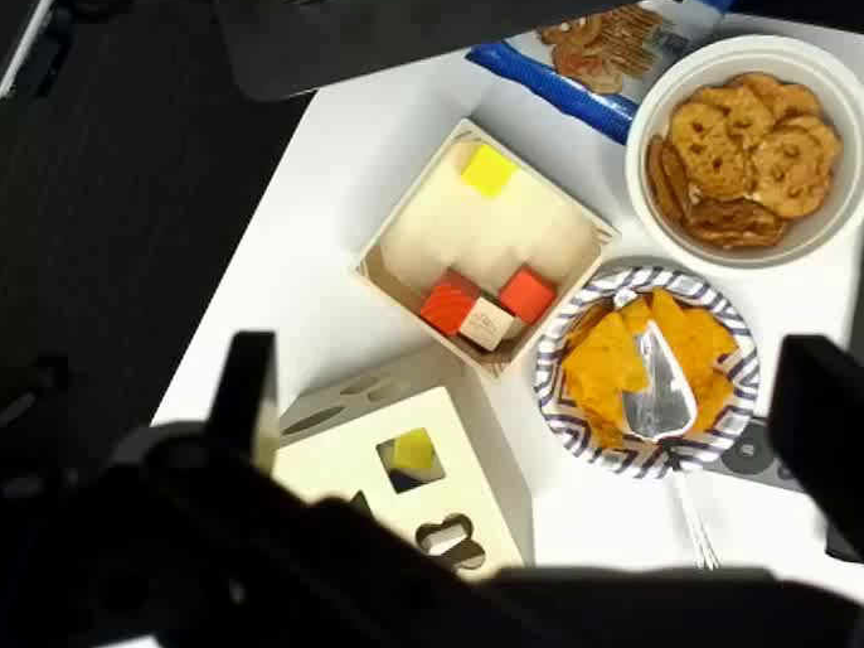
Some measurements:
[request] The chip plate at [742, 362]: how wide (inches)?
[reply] 5.9 inches.
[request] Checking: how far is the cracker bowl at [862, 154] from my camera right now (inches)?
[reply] 23.2 inches.
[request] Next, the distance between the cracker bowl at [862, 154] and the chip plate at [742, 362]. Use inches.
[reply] 6.1 inches.
